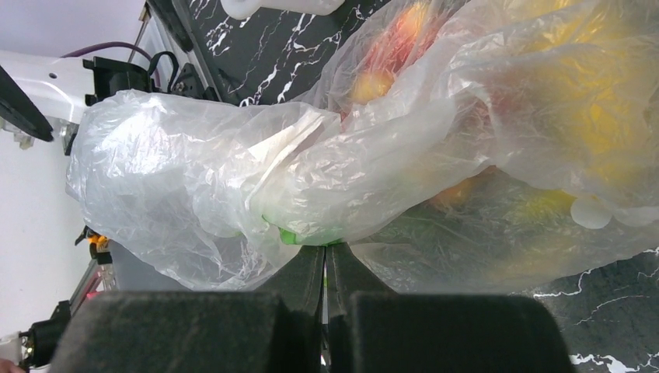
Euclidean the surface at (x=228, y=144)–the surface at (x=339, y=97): 15 cm
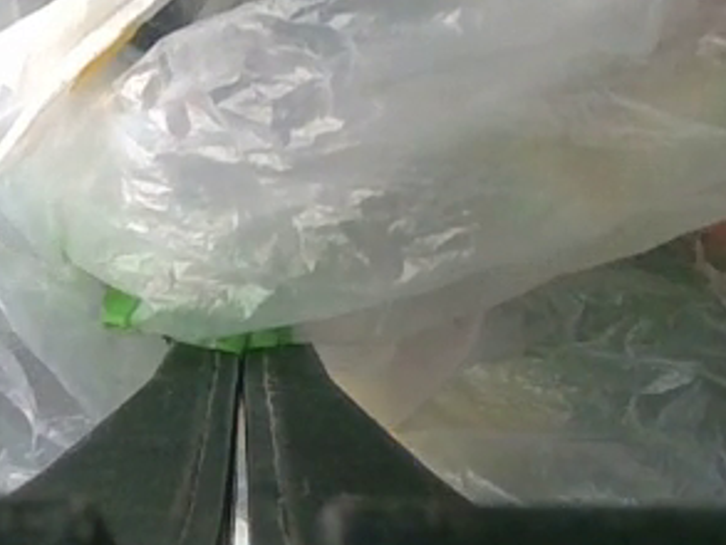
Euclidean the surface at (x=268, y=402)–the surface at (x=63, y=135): 3 cm
